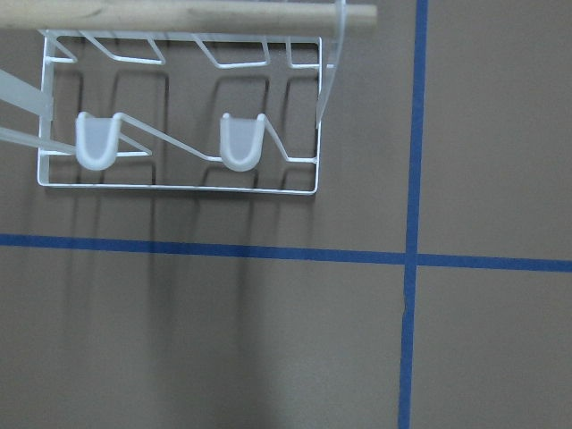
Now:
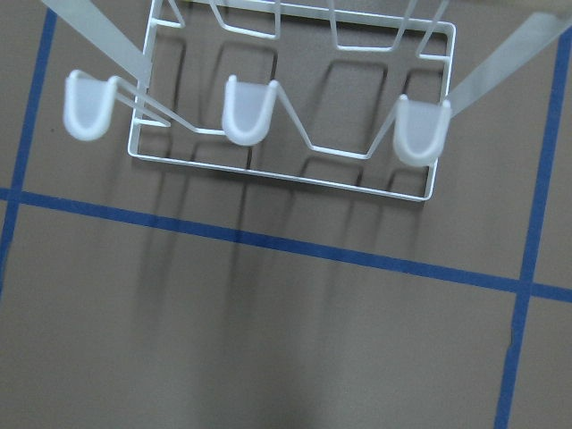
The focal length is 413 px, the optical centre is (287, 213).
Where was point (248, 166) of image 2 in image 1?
[153, 182]
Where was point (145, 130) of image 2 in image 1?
[54, 159]
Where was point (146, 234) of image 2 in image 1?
[66, 256]
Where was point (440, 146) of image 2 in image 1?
[257, 152]
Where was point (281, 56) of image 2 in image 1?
[172, 79]
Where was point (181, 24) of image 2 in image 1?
[74, 59]
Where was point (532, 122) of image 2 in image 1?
[400, 114]
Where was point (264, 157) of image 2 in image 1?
[168, 172]
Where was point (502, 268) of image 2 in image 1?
[390, 244]
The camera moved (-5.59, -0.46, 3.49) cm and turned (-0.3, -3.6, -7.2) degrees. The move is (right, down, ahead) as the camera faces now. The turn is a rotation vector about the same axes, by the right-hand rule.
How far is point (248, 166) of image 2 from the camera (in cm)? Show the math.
Match in image 1: (153, 182)
Lens distortion: small
Corrected for the turn = (153, 182) rotated by (0.3, 3.6, 7.2) degrees = (186, 166)
Parallax in x = 186 − 248 = -62 px
Pixels from centre = 186 − 287 = -101 px
Depth = (focal length × move right − pixels from centre × move ahead) ÷ parallax = (413 × (-5.59) − (-101) × 3.49) ÷ (-62) = (-2308.67 − (-352.49)) ÷ (-62) = -1956.18 ÷ (-62) = 31.6 cm
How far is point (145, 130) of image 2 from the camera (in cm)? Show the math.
Match in image 1: (54, 159)
Lens distortion: small
Corrected for the turn = (54, 159) rotated by (0.3, 3.6, 7.2) degrees = (95, 132)
Parallax in x = 95 − 145 = -50 px
Pixels from centre = 95 − 287 = -192 px
Depth = (focal length × move right − pixels from centre × move ahead) ÷ parallax = (413 × (-5.59) − (-192) × 3.49) ÷ (-50) = (-2308.67 − (-670.08)) ÷ (-50) = -1638.59 ÷ (-50) = 32.8 cm
